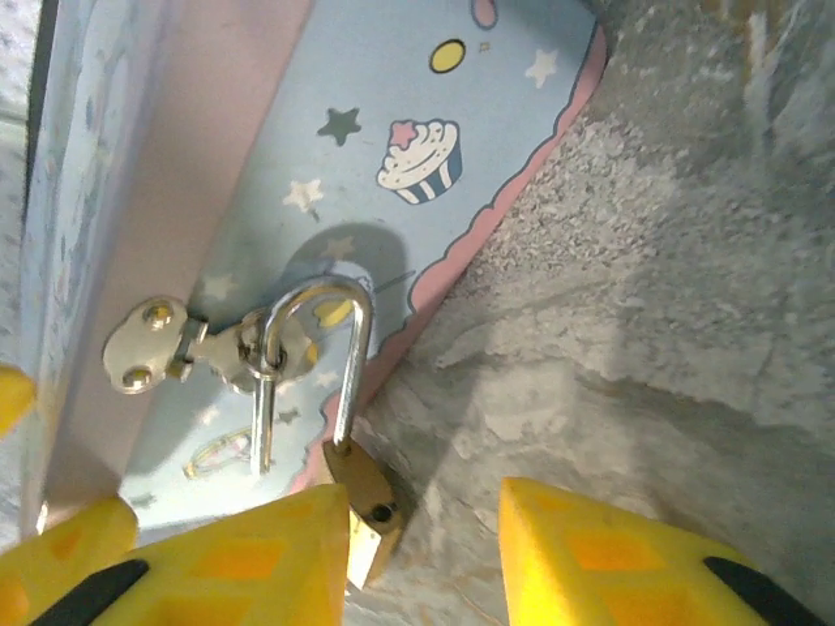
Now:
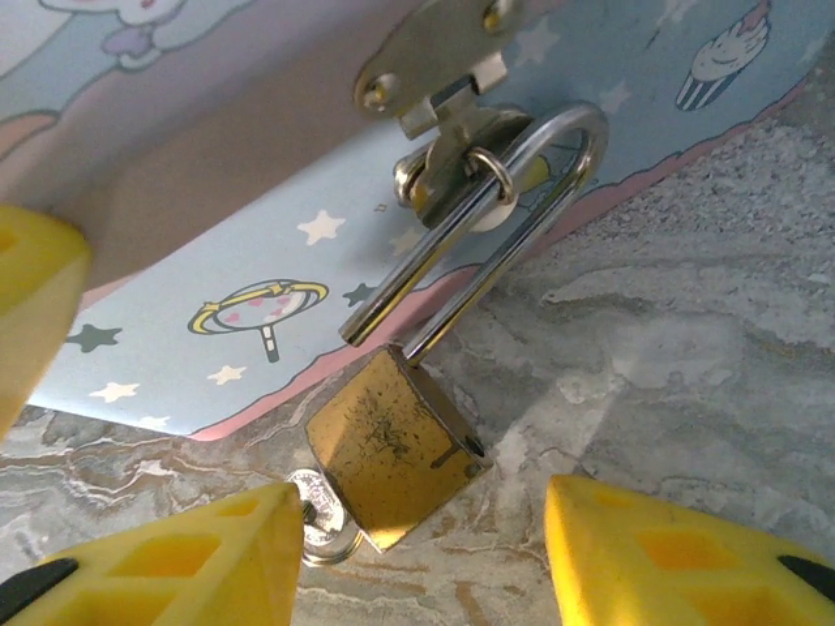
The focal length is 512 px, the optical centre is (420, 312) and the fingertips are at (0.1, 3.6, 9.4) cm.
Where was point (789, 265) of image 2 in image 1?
[608, 292]
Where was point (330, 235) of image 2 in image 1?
[216, 413]
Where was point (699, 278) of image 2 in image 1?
[537, 323]
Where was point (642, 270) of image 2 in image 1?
[496, 324]
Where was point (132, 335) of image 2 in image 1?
[162, 495]
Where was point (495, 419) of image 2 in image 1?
[421, 476]
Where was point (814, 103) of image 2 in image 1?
[619, 80]
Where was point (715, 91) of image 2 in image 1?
[451, 171]
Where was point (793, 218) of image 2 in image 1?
[608, 235]
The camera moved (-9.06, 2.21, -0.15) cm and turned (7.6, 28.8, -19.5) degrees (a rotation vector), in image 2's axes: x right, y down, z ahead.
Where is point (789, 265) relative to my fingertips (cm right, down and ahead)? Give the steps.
Match in image 1: (608, 292)
Lens distortion: small
Without the rotation = (608, 292) rotated by (-7.6, -28.8, 19.5) degrees = (332, 378)
Shift in x = 332 − 789 = -457 px
Pixels from centre = 332 − 420 = -88 px
Depth = (focal length × move right − pixels from centre × move ahead) ÷ shift = (512 × (-9.06) − (-88) × (-0.15)) ÷ (-457) = (-4638.72 − 13.2) ÷ (-457) = -4651.92 ÷ (-457) = 10.2 cm
Right of the camera ≈ 7.5 cm
Down from the camera ≈ -0.9 cm
Offset = (right, down, depth) − fingertips = (7.5, -0.9, 10.2) − (0.1, 3.6, 9.4) = (7.4, -4.5, 0.8) cm
Would closing now pinch that exact spot? no
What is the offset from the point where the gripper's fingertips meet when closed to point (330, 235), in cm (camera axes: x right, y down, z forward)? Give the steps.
Match in image 1: (216, 413)
Lens distortion: small
Without the rotation = (216, 413) rotated by (-7.6, -28.8, 19.5) degrees = (-271, 380)
Shift in x = -271 − 330 = -601 px
Pixels from centre = -271 − 420 = -691 px
Depth = (focal length × move right − pixels from centre × move ahead) ÷ shift = (512 × (-9.06) − (-691) × (-0.15)) ÷ (-601) = (-4638.72 − 103.65) ÷ (-601) = -4742.37 ÷ (-601) = 7.9 cm
Right of the camera = (x − centre x) × depth ÷ focal length = (330 − 420) × 7.9 ÷ 512 = -1.4 cm
Down from the camera = (y − centre y) × depth ÷ focal length = (235 − 312) × 7.9 ÷ 512 = -1.2 cm
Offset = (right, down, depth) − fingertips = (-1.4, -1.2, 7.9) − (0.1, 3.6, 9.4) = (-1.5, -4.8, -1.5) cm
Would closing now pinch that exact spot? no
